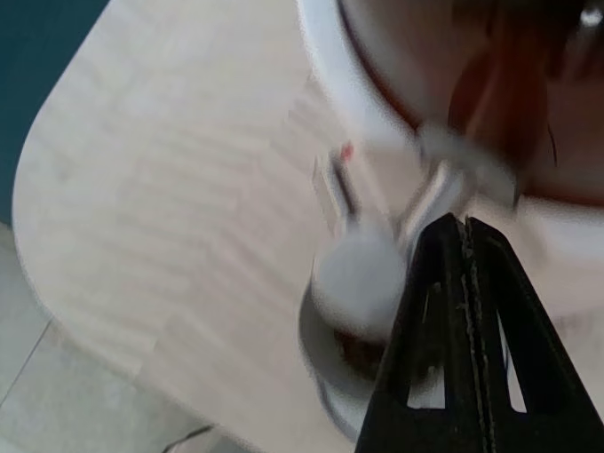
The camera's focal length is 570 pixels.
Query: What distance is pixel (30, 95) from the camera at?
Result: 880 mm
Query: Depth estimate for the blurred tap near (440, 192), please.
Result: 150 mm
Query: Next, the distance between pixel (580, 222) and the blurred tap near (440, 192).
Result: 44 mm
